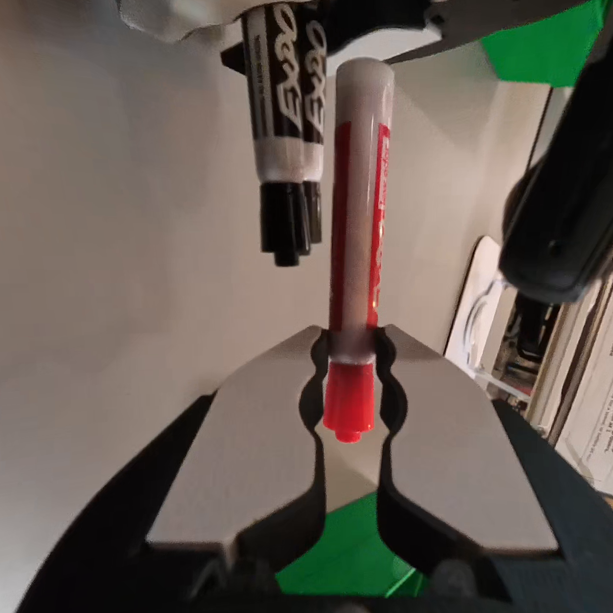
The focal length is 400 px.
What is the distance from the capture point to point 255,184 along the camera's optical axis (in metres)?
0.23

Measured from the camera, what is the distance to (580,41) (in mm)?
314

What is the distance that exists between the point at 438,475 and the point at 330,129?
25.0 centimetres

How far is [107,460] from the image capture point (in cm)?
19.9

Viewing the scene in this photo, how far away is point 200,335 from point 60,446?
0.08m

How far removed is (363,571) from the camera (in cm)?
29.2

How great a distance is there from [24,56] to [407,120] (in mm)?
247

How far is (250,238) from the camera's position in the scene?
0.767ft

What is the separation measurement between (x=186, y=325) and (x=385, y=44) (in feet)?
0.50

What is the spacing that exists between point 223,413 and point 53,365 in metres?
0.12

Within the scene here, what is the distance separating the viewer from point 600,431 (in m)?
0.39

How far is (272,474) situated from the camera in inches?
2.90

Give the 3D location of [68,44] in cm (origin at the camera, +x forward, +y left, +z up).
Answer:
(16.0, 7.9, 8.8)

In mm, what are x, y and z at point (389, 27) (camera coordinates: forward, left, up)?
(143, -29, 92)

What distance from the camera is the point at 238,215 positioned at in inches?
8.85

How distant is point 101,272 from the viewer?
0.594ft

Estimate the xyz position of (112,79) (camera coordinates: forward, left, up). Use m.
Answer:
(0.172, 0.070, 0.083)

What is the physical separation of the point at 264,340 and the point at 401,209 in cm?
17.1
